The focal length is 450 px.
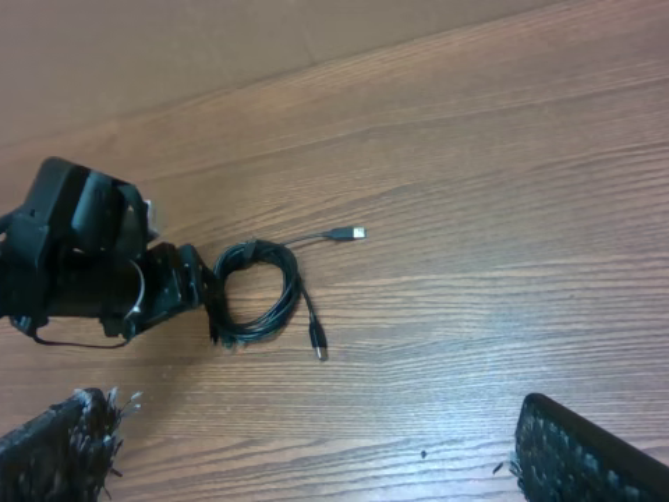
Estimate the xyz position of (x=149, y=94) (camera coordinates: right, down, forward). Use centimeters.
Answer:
(-31.7, -26.9, 76.1)

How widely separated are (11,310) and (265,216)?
328mm

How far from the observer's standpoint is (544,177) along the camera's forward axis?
499 mm

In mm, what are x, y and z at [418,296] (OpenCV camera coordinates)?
(88, 48, 480)

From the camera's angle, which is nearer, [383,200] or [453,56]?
[383,200]

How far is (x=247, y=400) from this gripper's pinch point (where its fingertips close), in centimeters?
41.9

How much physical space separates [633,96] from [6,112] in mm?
981

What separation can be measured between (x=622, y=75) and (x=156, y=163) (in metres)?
0.645

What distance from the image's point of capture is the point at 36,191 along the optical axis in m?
0.333

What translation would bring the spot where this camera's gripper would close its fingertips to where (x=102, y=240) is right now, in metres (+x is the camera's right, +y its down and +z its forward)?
(-0.180, -0.043, 0.255)

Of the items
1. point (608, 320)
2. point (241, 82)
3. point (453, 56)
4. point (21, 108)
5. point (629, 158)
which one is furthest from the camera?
point (21, 108)

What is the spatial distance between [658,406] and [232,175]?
54.7 cm

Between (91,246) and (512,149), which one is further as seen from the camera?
(512,149)

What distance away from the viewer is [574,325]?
423mm

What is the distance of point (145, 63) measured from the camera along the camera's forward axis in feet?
2.309

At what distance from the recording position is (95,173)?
341 millimetres

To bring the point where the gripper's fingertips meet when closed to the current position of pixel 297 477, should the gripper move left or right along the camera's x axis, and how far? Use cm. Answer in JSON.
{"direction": "left", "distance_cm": 3.3}

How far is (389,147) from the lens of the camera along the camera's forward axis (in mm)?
583

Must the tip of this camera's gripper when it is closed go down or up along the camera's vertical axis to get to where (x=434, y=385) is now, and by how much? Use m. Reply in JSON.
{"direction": "down", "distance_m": 0.094}

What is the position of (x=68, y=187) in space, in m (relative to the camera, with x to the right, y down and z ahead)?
(-0.199, -0.048, 0.331)

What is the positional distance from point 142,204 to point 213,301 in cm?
19.4

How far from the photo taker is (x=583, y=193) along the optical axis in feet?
1.568

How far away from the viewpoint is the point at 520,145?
0.526 metres

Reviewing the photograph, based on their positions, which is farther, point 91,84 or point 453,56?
point 91,84

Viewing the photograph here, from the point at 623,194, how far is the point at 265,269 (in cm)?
39.7

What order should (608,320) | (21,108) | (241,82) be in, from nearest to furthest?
(608,320)
(241,82)
(21,108)

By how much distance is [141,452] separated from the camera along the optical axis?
1.619 ft
